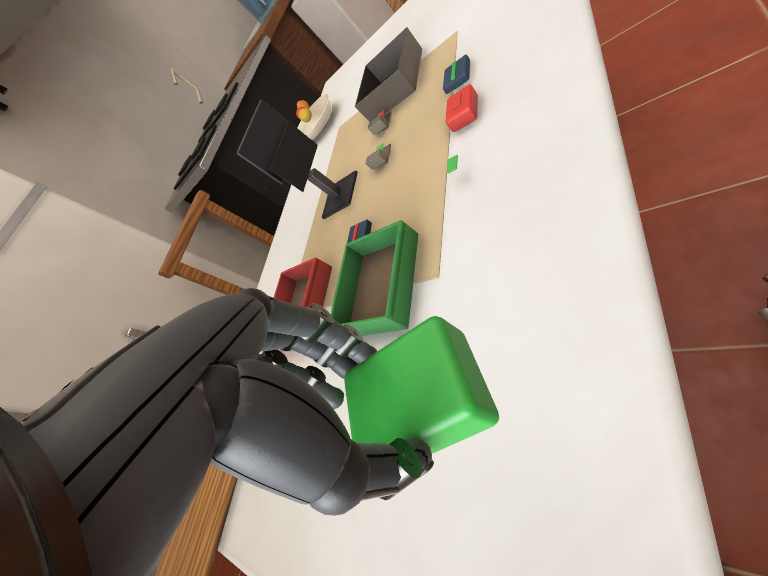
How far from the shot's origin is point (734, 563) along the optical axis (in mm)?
659

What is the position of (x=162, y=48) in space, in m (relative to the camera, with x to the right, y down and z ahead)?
(-1.706, -1.844, 2.523)

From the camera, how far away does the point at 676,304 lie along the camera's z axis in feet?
2.909

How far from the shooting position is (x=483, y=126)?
0.520 meters

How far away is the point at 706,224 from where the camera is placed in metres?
0.912

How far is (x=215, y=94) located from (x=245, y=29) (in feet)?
2.994

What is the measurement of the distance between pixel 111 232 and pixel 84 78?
60.03 inches

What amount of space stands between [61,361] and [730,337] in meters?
2.097

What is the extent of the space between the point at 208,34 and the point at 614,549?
153.70 inches

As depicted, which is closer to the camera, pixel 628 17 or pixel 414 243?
pixel 414 243

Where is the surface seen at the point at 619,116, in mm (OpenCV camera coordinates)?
(879, -640, 1223)

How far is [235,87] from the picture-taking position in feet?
6.954

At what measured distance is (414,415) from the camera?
131mm

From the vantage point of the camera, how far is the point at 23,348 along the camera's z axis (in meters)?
1.165

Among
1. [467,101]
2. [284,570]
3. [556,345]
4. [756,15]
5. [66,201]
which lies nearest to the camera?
[556,345]

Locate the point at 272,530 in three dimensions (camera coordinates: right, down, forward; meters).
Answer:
(-0.164, 0.356, 0.481)

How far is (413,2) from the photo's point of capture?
37.94 inches

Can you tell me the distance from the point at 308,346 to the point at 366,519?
32.4 centimetres

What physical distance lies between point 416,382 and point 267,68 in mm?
2856

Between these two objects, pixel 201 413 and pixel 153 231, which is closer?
pixel 201 413

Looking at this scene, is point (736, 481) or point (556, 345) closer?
point (556, 345)

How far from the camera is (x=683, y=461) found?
0.754ft

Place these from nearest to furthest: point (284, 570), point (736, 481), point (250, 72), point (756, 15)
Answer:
point (284, 570) → point (736, 481) → point (756, 15) → point (250, 72)
